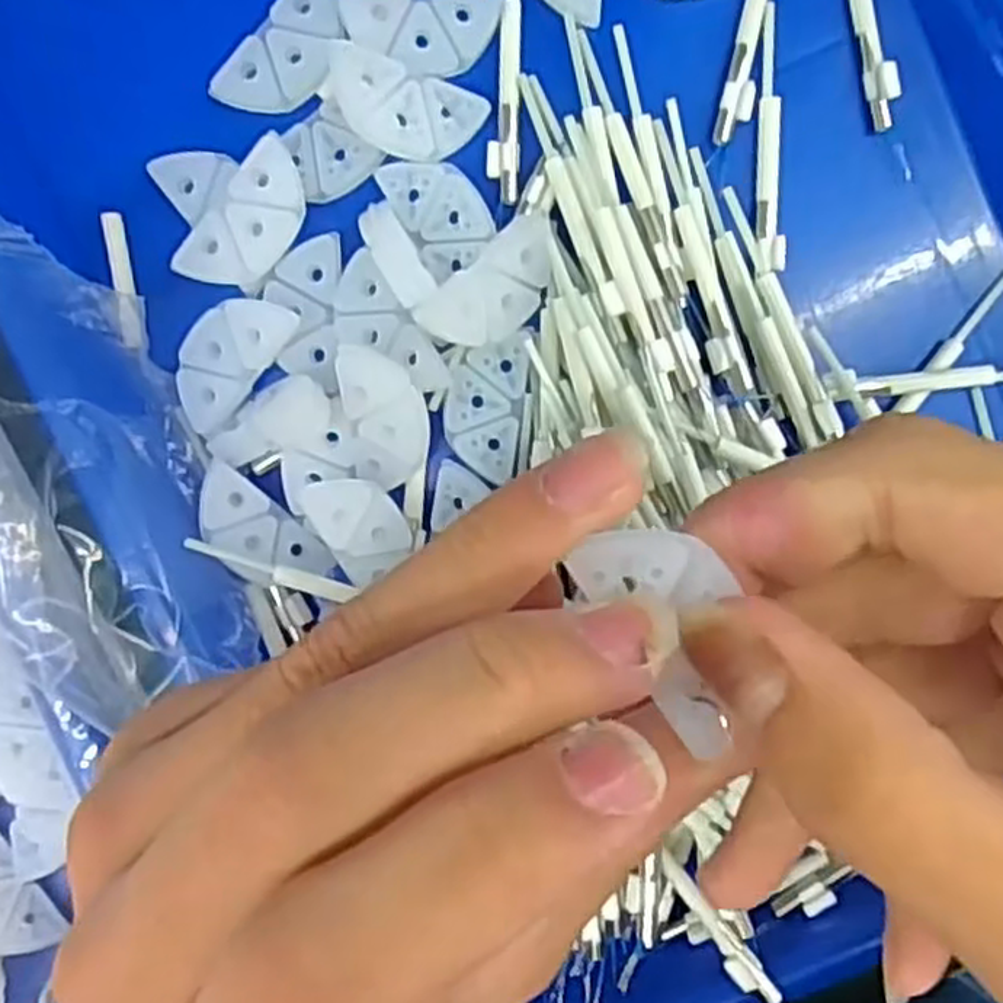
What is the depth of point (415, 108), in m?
0.231
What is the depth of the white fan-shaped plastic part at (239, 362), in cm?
24.1
